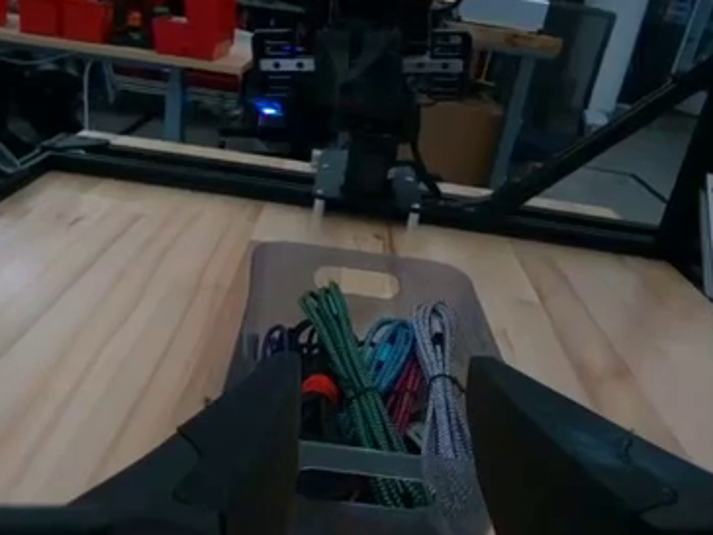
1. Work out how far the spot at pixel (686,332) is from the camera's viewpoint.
58.4 cm
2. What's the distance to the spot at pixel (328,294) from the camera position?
40.1 cm
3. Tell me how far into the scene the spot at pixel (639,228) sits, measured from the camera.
78.5 cm
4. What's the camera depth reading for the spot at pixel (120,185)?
70.1 cm
